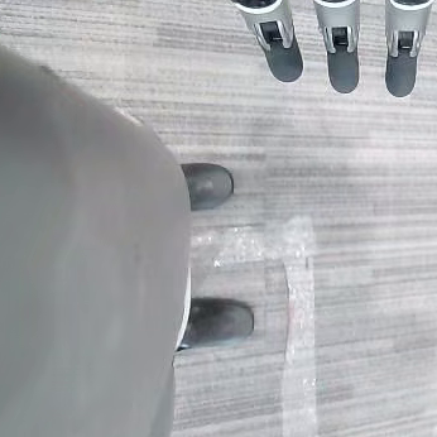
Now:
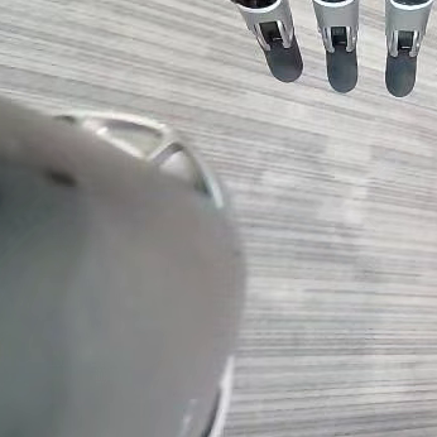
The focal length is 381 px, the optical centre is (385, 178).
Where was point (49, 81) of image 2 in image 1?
hidden
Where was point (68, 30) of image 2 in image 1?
out of view
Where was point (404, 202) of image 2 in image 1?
out of view
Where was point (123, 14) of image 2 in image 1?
out of view
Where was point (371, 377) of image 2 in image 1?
out of view
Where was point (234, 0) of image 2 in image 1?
on the gripper
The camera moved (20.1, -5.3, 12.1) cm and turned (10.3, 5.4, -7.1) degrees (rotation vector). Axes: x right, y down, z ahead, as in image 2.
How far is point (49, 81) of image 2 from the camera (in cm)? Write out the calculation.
In image 1: hidden, so can't triangulate
Depth ~ 42.2 cm
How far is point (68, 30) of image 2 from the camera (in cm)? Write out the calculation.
In image 1: out of view, so can't triangulate
Depth ~ 42.8 cm
